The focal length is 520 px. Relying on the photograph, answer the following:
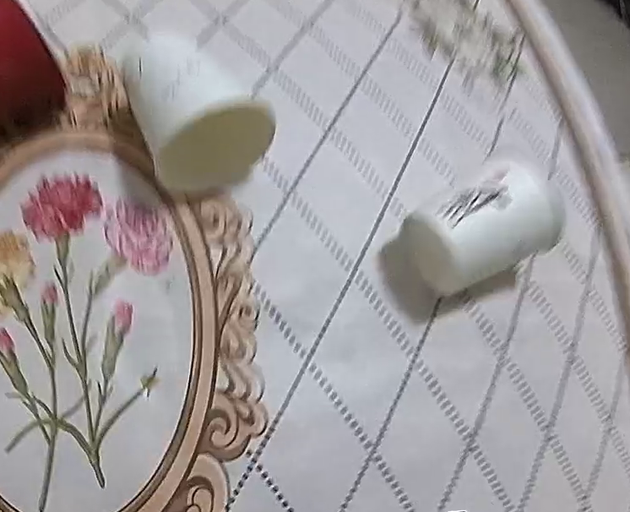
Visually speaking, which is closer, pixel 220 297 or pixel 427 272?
pixel 220 297

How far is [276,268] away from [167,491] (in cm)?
13.9

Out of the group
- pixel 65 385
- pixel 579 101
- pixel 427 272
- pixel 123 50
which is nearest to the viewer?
pixel 65 385

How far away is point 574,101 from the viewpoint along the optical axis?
46.3 centimetres

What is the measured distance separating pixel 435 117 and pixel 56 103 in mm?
274

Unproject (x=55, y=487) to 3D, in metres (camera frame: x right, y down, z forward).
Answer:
(-0.131, 0.116, 0.221)

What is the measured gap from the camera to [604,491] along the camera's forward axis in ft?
1.030

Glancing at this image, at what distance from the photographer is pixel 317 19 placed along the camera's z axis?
40.3cm

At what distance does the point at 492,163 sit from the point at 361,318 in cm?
13.1

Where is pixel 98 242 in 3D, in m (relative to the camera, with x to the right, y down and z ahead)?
(-0.122, -0.010, 0.280)

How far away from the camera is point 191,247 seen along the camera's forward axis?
293 mm

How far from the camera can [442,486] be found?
11.04 inches

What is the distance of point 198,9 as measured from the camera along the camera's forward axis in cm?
37.6

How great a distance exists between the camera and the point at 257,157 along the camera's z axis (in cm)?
30.9

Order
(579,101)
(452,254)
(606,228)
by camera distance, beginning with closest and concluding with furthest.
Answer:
(452,254) < (606,228) < (579,101)

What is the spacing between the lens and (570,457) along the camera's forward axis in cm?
31.4

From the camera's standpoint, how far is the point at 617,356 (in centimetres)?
36.1

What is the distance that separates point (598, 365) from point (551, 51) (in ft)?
1.082

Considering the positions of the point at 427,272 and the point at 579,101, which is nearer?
the point at 427,272

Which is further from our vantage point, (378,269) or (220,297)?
(378,269)

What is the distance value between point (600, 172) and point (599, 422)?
22.8cm

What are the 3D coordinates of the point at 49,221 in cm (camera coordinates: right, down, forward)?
(-15.3, -2.5, 27.7)

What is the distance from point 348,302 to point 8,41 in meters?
0.250
